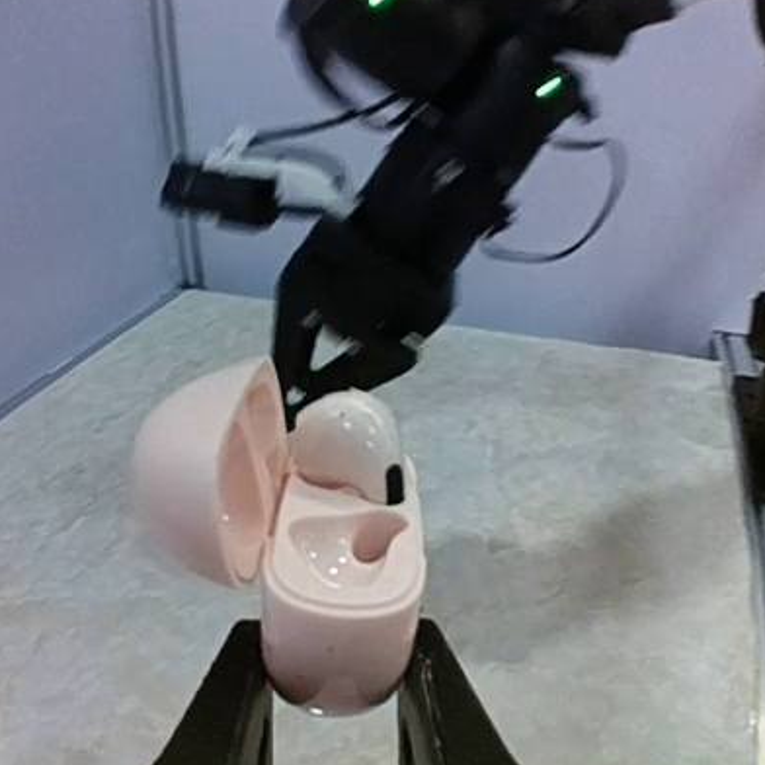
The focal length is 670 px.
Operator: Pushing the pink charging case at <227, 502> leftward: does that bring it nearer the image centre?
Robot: No.
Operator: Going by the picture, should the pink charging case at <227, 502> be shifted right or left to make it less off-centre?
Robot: Right.
